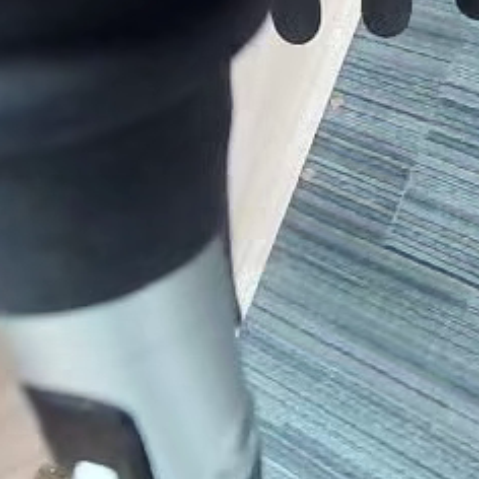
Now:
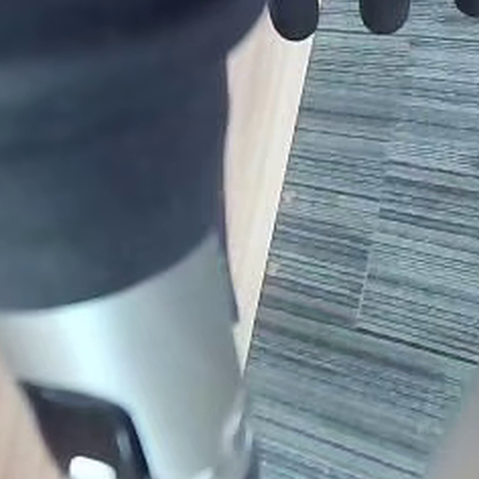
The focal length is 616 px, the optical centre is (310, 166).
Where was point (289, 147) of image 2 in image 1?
[344, 53]
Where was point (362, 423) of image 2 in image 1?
[374, 336]
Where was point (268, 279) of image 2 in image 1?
[302, 183]
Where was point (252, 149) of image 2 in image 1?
[309, 47]
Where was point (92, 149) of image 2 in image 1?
on the gripper
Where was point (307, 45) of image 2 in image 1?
out of view
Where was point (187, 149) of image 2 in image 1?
on the gripper
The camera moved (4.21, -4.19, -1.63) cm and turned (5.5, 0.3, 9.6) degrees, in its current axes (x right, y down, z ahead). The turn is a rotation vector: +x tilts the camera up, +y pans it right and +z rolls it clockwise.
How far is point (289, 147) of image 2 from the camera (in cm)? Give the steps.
Same point in image 1: (344, 53)
Lens distortion: small
Corrected for the turn = (344, 53) rotated by (-5.5, -0.3, -9.6) degrees = (326, 109)
Shift in y = 109 - 147 = -38 px
Pixels from centre = 109 - 166 = -57 px
Depth = (focal length * move down - pixels from centre * move ahead) / shift = (616 * (-4.19) - (-57) * (-1.63)) / (-38) = (-2581.04 - 92.91) / (-38) = -2673.95 / (-38) = 70.4 cm
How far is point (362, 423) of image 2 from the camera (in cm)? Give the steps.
Same point in image 1: (374, 336)
Lens distortion: small
Corrected for the turn = (374, 336) rotated by (-5.5, -0.3, -9.6) degrees = (406, 388)
Shift in x = 406 - 362 = 44 px
Pixels from centre = 406 - 310 = 96 px
Depth = (focal length * move right - pixels from centre * move ahead) / shift = (616 * 4.21 - 96 * (-1.63)) / 44 = (2593.36 - (-156.48)) / 44 = 2749.84 / 44 = 62.5 cm
